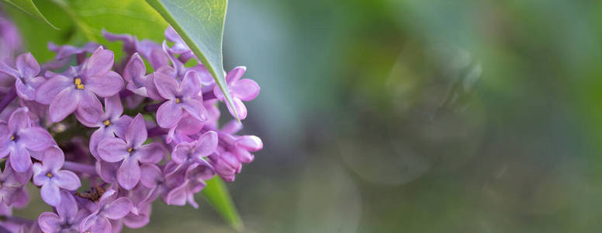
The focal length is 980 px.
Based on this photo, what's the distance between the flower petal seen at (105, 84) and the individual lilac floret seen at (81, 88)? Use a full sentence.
The 3D distance between the flower petal seen at (105, 84) and the individual lilac floret seen at (81, 88) comes to 0.2 inches.
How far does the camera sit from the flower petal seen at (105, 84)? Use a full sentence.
Seen from the camera, the flower petal seen at (105, 84) lies at a depth of 8.3 inches.
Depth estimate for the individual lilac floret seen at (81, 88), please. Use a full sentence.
The individual lilac floret seen at (81, 88) is at a depth of 8.2 inches.
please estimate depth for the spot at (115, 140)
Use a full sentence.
Along the camera's viewing axis, the spot at (115, 140) is 8.2 inches out.
